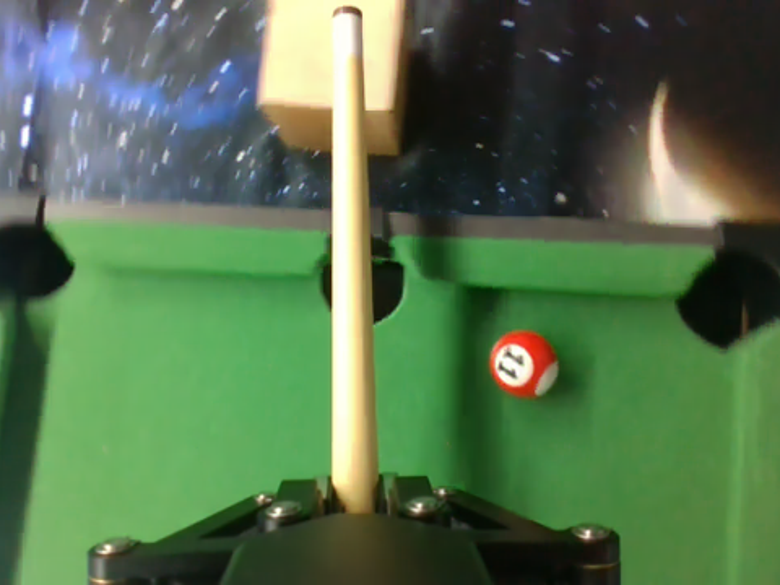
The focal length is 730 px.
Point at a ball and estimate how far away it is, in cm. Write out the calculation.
Pixel: (522, 359)
Endpoints: (489, 364), (558, 364)
Apparent size = 558 - 489 = 69 px
Physical size ~ 2.5 cm
Distance from the camera = focal length * physical size / apparent size = 730 * 2.5 / 69 = 26.4 cm
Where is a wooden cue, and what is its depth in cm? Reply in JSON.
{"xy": [353, 424], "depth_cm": 17.1}
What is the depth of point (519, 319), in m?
0.297
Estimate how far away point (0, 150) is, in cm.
38.0
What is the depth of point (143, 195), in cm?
37.1
